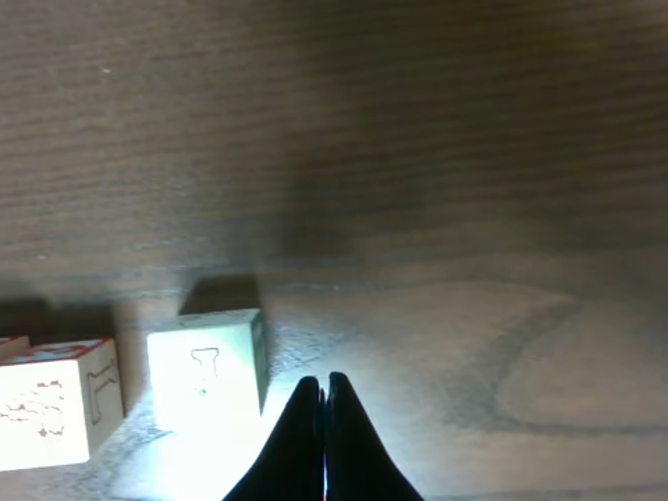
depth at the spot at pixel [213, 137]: 156 millimeters.
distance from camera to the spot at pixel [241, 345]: 131 millimeters.
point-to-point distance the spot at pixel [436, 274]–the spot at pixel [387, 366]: 37 millimeters.
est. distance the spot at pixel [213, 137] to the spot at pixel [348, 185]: 50 millimeters.
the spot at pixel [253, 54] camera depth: 156 millimeters.
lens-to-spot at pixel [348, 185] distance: 160 millimeters.
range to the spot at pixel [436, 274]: 162 millimeters.
